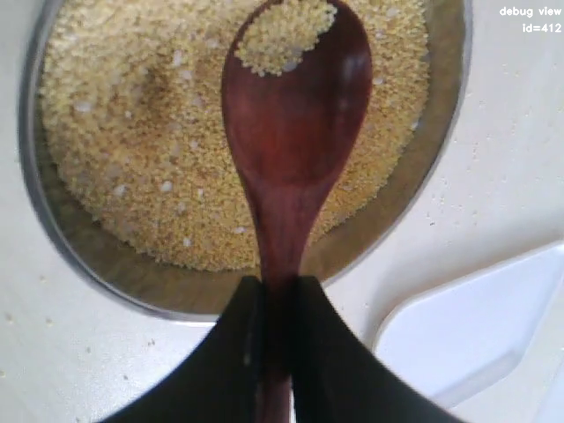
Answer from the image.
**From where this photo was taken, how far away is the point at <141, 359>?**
That's 22.3 cm.

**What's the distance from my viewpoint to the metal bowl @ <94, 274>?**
Depth: 11.5 cm.

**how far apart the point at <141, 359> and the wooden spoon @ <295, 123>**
I get 17.3 cm.

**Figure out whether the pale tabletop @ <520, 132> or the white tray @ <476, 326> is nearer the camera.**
That would be the pale tabletop.

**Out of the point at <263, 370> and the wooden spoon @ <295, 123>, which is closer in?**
The point at <263, 370>, by the look of it.

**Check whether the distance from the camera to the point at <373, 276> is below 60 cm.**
Yes

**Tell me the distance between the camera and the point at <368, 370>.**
Somewhere near 7.5 cm.

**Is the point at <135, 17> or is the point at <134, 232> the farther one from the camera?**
Probably the point at <134, 232>.

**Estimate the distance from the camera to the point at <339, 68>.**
Estimated at 10.5 cm.

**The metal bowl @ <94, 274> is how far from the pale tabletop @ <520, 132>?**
About 29.7 cm, straight-line.

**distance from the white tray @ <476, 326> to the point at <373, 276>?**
roughly 18.6 cm

